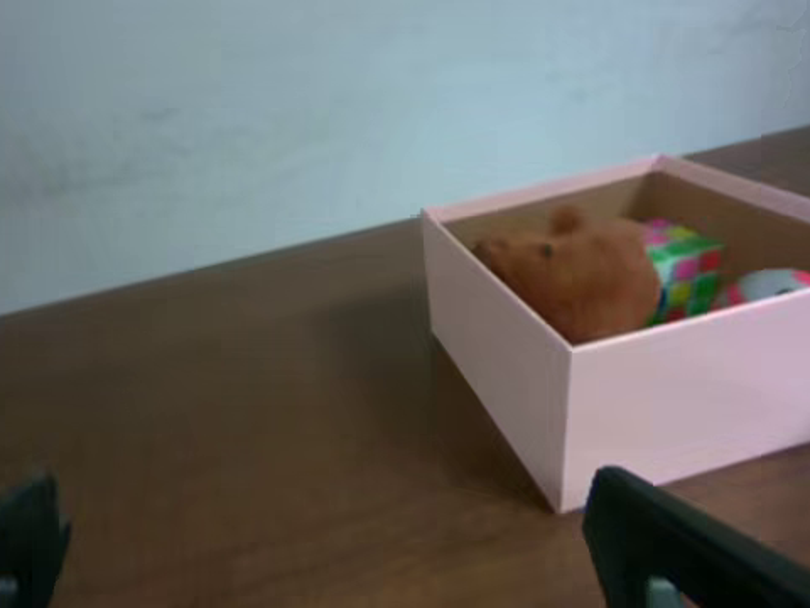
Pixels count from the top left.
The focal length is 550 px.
Q1. How far does the hand need to go straight ahead to be even with the brown plush toy? Roughly is fine.
A1. 24 cm

